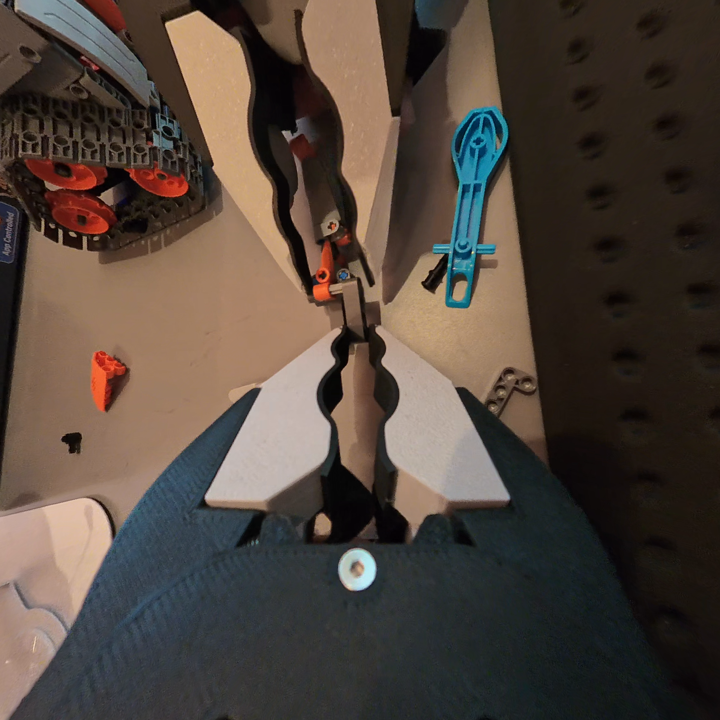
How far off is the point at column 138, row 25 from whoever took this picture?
101 millimeters
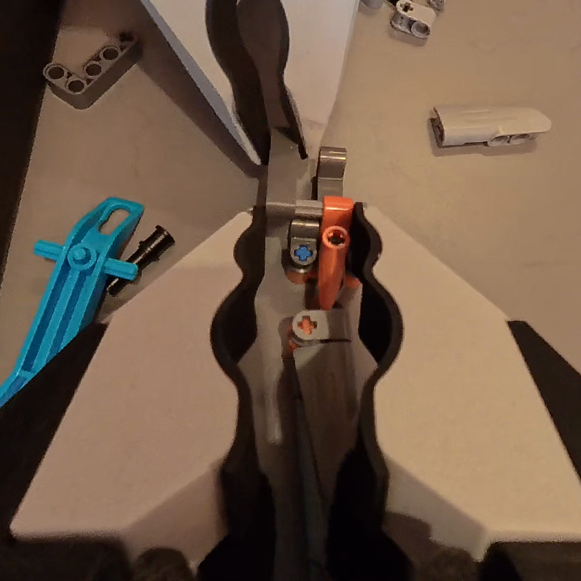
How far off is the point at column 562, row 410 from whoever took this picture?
77 millimeters
